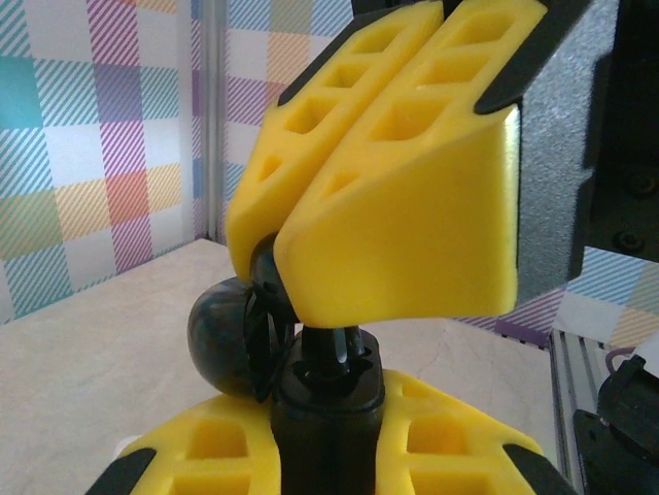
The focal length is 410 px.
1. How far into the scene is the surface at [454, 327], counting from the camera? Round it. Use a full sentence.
The scene depth at the surface at [454, 327] is 0.68 m.
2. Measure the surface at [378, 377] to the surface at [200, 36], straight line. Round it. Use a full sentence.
The real-world distance between the surface at [378, 377] and the surface at [200, 36] is approximately 0.87 m.
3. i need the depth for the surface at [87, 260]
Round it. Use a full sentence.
The surface at [87, 260] sits 0.68 m from the camera.
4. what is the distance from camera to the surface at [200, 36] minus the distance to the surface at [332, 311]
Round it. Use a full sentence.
Along the depth axis, the surface at [200, 36] lies beyond the surface at [332, 311] by 0.72 m.
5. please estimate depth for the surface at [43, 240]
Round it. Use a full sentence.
The distance from the camera to the surface at [43, 240] is 0.60 m.
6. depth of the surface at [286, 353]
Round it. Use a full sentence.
The distance between the lens and the surface at [286, 353] is 0.08 m.
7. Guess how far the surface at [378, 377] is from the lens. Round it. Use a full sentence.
Relative to the camera, the surface at [378, 377] sits at a depth of 0.07 m.
